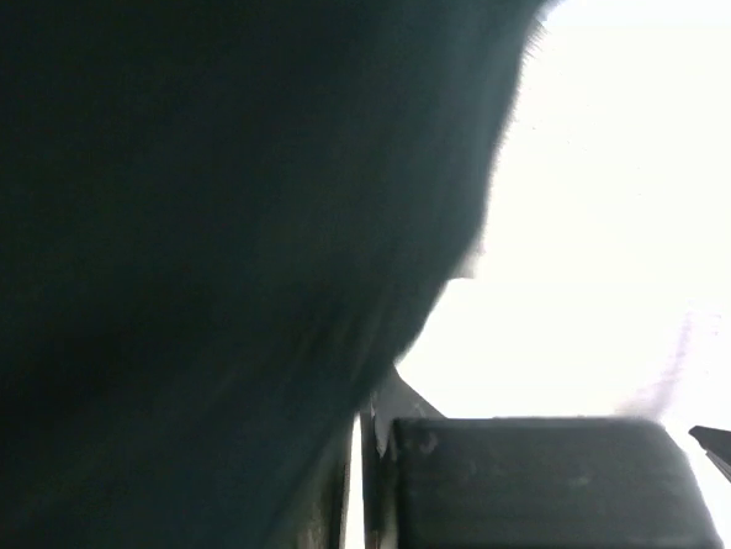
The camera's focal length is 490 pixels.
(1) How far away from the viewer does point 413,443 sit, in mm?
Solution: about 36 mm
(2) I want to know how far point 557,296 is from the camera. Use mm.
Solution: about 329 mm
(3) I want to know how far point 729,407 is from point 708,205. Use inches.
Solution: about 12.9 in
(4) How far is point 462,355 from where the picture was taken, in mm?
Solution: about 268 mm
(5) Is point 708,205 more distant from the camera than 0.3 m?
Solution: yes
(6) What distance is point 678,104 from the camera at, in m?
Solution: about 0.391 m
